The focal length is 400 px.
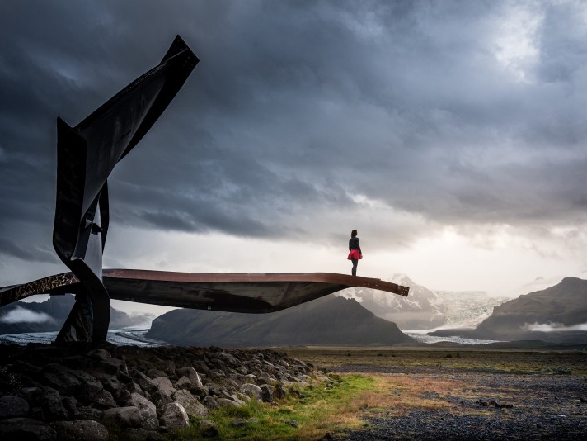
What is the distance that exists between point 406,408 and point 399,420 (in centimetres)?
274

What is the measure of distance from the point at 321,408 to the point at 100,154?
10985 millimetres

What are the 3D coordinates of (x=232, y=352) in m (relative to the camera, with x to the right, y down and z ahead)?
(-3.24, 7.05, 21.58)

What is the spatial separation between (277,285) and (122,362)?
7330 mm

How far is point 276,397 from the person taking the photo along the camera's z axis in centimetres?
1526

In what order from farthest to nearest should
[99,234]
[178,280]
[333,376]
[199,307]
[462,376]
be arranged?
[462,376], [333,376], [199,307], [178,280], [99,234]

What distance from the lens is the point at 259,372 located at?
1827cm

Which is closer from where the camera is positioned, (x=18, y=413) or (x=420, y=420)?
(x=18, y=413)

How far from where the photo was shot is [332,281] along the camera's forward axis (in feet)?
56.4

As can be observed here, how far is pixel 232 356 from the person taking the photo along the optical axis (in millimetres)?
19472

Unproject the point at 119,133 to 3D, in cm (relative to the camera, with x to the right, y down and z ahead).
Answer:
(-417, -208, 973)

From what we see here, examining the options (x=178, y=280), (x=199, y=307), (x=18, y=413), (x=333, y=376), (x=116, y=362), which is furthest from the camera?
(x=333, y=376)

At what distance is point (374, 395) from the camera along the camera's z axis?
718 inches

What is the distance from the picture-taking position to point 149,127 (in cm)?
1309

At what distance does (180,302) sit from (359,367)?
102ft

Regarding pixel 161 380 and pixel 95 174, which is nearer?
pixel 95 174

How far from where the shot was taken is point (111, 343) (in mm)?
15020

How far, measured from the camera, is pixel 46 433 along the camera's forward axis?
24.9ft

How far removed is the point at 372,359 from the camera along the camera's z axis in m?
65.8

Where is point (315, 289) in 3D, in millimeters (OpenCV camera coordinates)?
(1005, 3167, 18440)

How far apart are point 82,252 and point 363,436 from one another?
921 centimetres

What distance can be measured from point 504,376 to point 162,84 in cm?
3474

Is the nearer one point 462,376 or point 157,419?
point 157,419
